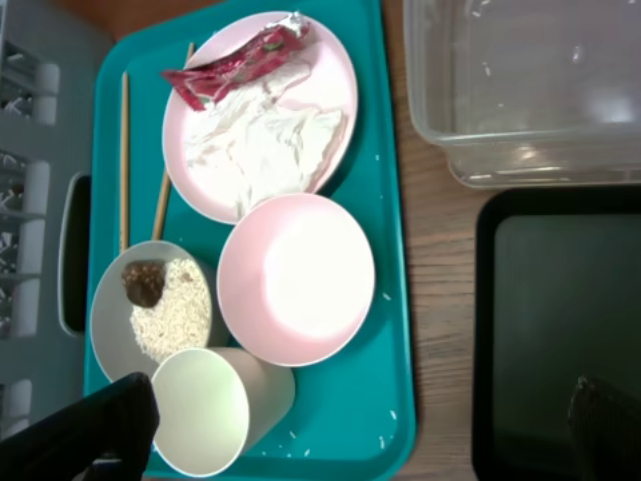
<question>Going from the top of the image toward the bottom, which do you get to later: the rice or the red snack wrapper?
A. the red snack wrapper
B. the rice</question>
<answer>B. the rice</answer>
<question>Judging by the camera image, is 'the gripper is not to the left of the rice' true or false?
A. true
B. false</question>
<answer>A. true</answer>
